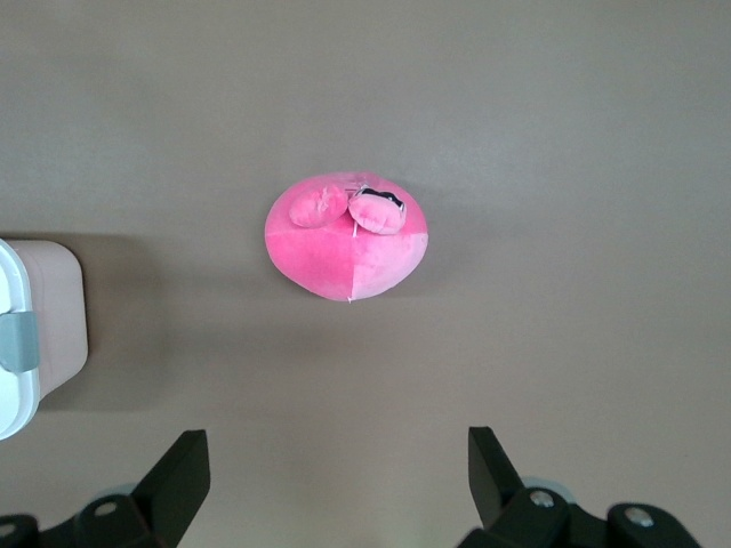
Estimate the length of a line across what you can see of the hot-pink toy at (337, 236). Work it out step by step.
True size ~ 18.2 cm
Edges: (265, 236), (427, 236)
Size in pixels = 427 - 265 = 162 px
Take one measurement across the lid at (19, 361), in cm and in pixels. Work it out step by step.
True size ~ 18.9 cm
Edges: (19, 259), (19, 429)
Size in pixels = 429 - 259 = 170 px
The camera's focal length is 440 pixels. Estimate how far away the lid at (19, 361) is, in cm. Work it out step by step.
Distance = focal length * true size / size in pixels = 440 * 18.9 / 170 = 48.9 cm
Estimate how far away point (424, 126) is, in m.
0.57
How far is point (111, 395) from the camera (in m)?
0.64
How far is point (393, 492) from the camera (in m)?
0.65
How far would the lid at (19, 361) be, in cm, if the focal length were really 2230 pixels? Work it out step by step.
Distance = focal length * true size / size in pixels = 2230 * 18.9 / 170 = 247.9 cm
